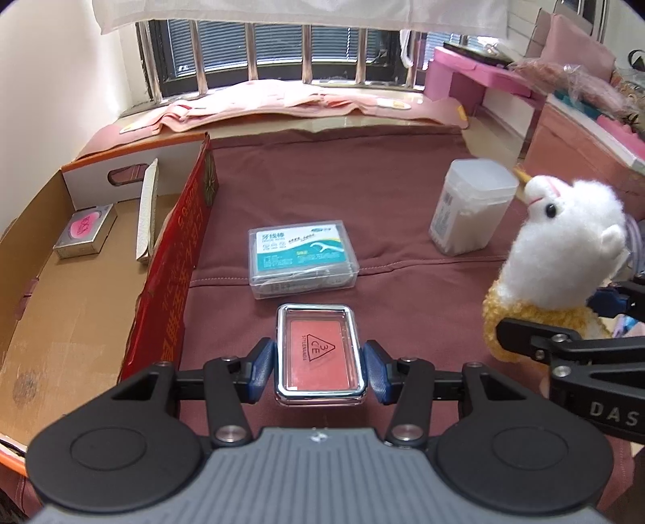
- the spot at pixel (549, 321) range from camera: 12.4cm
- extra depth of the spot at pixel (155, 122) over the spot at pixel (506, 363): 32.3cm
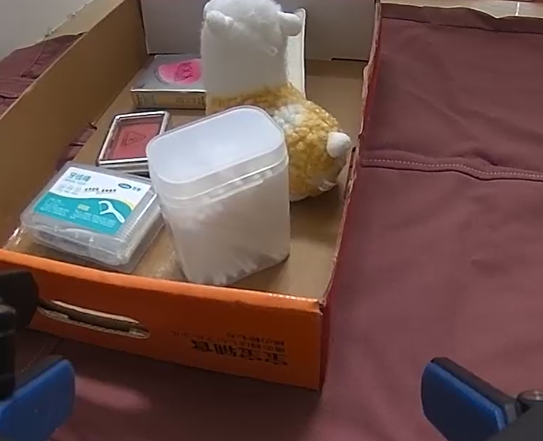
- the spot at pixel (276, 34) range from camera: 30.8cm
